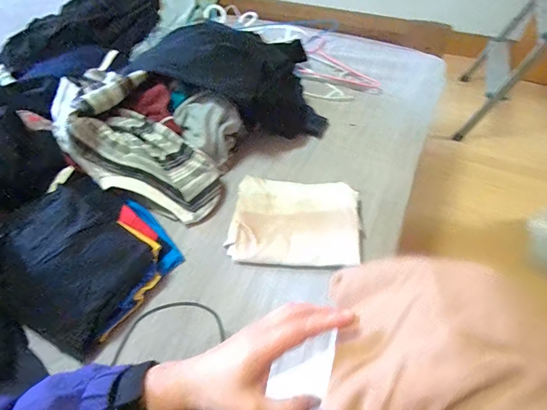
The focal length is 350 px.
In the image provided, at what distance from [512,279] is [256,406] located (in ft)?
3.414

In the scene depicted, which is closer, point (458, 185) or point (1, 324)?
point (1, 324)

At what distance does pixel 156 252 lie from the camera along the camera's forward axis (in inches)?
24.18

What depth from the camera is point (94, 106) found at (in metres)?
0.672

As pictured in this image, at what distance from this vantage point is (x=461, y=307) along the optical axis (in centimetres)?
25.3

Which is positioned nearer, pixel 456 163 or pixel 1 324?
pixel 1 324

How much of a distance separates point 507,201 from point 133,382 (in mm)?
1258

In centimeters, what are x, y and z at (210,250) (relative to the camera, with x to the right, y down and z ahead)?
(-12.0, 8.7, 66.9)

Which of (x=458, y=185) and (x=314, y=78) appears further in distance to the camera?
(x=458, y=185)

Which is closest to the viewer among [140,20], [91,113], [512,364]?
[512,364]

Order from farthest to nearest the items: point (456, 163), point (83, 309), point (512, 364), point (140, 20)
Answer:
point (456, 163)
point (140, 20)
point (83, 309)
point (512, 364)

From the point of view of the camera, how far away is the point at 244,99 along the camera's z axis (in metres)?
0.751

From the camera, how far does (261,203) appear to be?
0.716m

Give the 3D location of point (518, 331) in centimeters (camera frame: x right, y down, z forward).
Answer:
(16.6, 8.6, 23.7)

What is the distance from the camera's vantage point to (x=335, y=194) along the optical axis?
718mm

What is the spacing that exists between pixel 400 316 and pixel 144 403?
0.214 metres

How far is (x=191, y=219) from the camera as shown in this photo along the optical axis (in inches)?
27.56

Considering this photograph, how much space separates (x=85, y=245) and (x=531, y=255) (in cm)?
114.5

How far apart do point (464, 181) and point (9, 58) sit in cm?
145.8

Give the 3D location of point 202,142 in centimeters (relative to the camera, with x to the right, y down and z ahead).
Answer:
(-14.6, -12.8, 71.7)

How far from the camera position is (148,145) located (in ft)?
2.323

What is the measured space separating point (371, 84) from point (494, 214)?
61.0 cm

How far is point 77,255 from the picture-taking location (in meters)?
0.595
